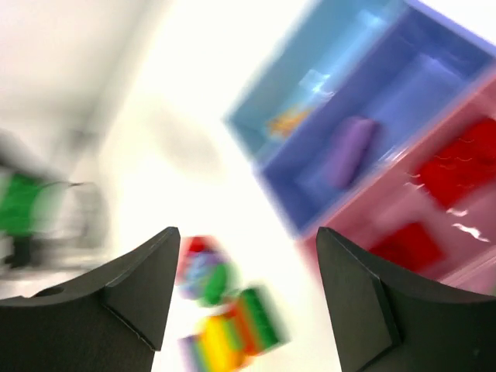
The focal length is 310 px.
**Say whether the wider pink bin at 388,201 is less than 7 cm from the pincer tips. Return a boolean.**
false

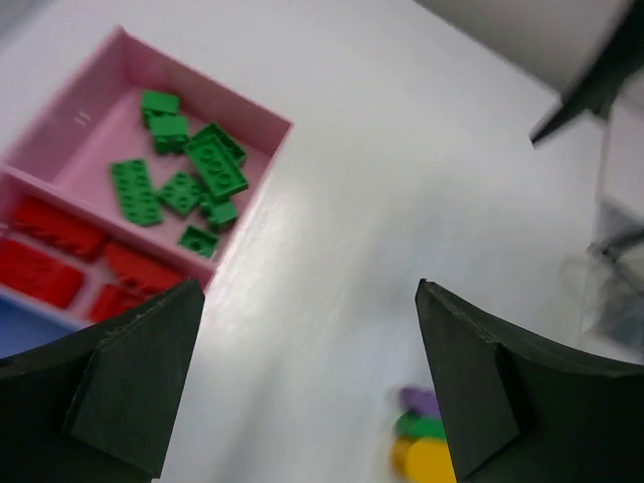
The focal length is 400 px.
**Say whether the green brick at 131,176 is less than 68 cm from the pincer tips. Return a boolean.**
true

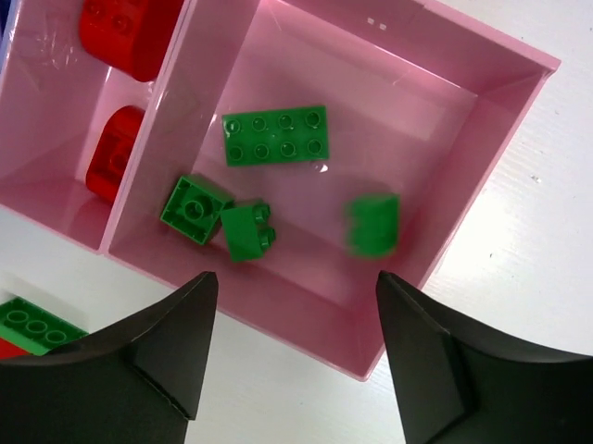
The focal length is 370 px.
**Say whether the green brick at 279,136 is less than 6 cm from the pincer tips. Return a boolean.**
false

